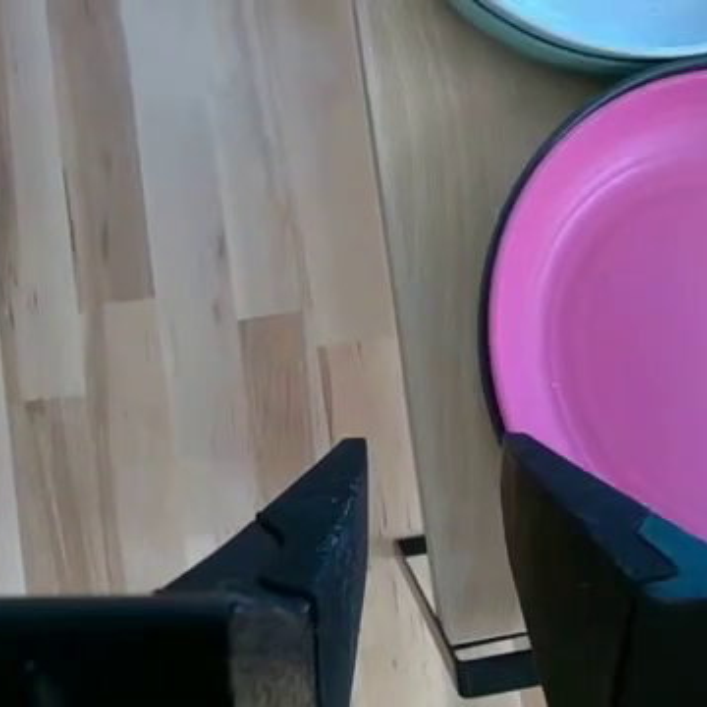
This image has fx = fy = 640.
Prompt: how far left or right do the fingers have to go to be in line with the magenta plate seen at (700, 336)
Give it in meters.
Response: right: 0.104

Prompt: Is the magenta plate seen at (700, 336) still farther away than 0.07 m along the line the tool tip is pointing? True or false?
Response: true

